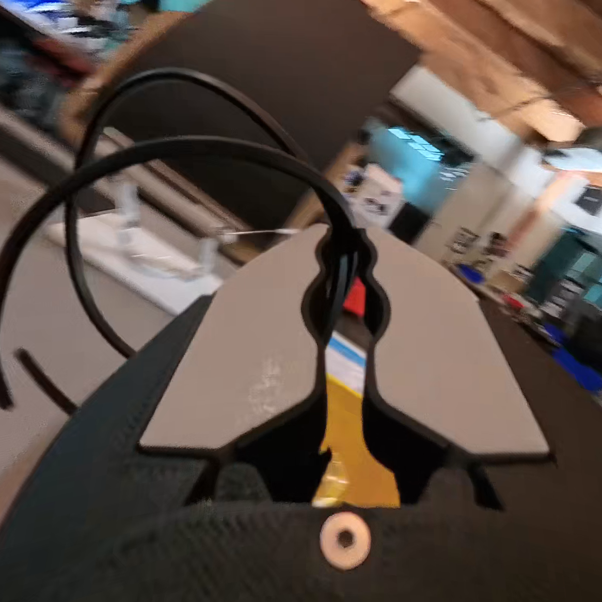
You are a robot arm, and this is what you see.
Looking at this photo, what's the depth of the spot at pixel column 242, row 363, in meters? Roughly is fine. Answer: 0.08 m or so.
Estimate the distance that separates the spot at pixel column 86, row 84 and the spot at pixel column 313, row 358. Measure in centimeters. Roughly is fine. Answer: I get 60 cm.
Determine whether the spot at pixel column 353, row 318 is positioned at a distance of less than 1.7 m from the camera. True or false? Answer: false
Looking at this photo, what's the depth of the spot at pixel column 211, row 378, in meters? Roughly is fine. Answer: Looks like 0.08 m.
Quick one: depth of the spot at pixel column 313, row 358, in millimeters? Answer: 82 mm, roughly.
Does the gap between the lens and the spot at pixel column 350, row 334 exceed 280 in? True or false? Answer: false
